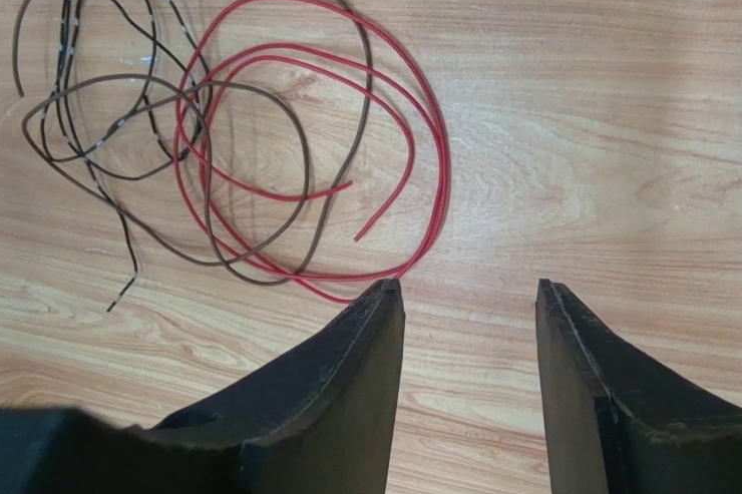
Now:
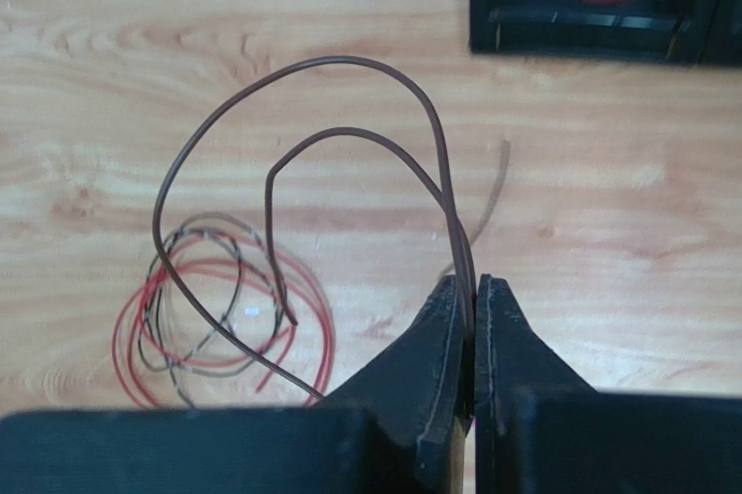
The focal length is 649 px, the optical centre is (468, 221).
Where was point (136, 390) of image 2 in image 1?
[43, 153]
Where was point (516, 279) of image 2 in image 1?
[493, 19]
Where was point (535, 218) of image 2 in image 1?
out of view
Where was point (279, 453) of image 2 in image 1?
on the gripper
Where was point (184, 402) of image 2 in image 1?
[91, 171]
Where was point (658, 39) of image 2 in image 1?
out of view
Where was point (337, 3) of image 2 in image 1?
out of view
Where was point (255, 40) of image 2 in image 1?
out of view
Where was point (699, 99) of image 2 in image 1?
out of view
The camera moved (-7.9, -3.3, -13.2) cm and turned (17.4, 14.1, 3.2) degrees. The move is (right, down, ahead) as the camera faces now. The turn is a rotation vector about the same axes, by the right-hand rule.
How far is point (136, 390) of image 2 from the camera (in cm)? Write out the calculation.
Match in image 1: (43, 153)
Lens distortion: small
With the camera's turn undone = (43, 153) rotated by (-17.4, -14.1, -3.2) degrees = (-249, 396)
Disparity in x = -249 − 136 = -385 px
Pixels from centre = -249 − 468 = -717 px
Depth = (focal length × move right − pixels from centre × move ahead) ÷ disparity = (649 × (-7.9) − (-717) × (-13.2)) ÷ (-385) = (-5127.1 − 9464.4) ÷ (-385) = -14591.5 ÷ (-385) = 37.9 cm
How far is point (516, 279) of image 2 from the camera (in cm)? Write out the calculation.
Match in image 1: (493, 19)
Lens distortion: small
With the camera's turn undone = (493, 19) rotated by (-17.4, -14.1, -3.2) degrees = (327, 224)
Disparity in x = 327 − 516 = -189 px
Pixels from centre = 327 − 468 = -141 px
Depth = (focal length × move right − pixels from centre × move ahead) ÷ disparity = (649 × (-7.9) − (-141) × (-13.2)) ÷ (-189) = (-5127.1 − 1861.2) ÷ (-189) = -6988.3 ÷ (-189) = 37.0 cm
